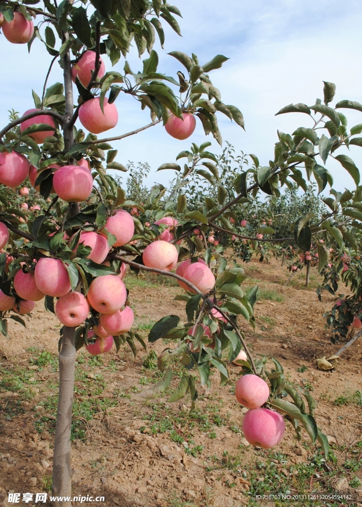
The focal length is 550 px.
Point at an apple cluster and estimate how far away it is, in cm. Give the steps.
Pixel: (257, 416)
Edges: (240, 358), (270, 448)
Apparent size = √((270 − 240)² + (448 − 358)²) = 95 px
True size ≈ 18.6 cm
Distance = focal length × true size / apparent size = 550 × 18.6 / 95 = 107.7 cm
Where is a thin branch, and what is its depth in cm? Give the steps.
Pixel: (124, 134)
Edges: (85, 144), (160, 121)
Apparent size = √((160 − 85)² + (144 − 121)²) = 78 px
True size ≈ 15.4 cm
Distance = focal length × true size / apparent size = 550 × 15.4 / 78 = 108.6 cm
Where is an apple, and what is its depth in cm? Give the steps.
Pixel: (263, 427)
Edges: (242, 419), (282, 435)
Apparent size = √((282 − 242)² + (435 − 419)²) = 43 px
True size ≈ 8.4 cm
Distance = focal length × true size / apparent size = 550 × 8.4 / 43 = 107.4 cm
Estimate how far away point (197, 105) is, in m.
1.055
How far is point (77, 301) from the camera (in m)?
1.058
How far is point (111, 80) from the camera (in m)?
0.930
